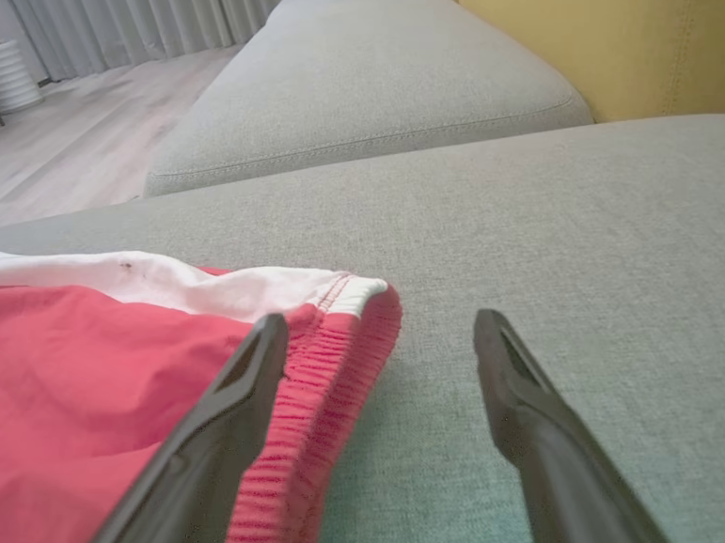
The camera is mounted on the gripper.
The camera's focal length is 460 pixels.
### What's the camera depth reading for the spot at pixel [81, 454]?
0.155 meters

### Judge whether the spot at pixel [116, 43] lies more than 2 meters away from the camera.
yes

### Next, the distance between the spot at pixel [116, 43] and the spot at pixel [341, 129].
3.689 meters

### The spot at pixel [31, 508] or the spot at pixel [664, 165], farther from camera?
the spot at pixel [664, 165]

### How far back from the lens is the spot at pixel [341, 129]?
0.526 meters

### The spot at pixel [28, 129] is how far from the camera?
2.375 meters

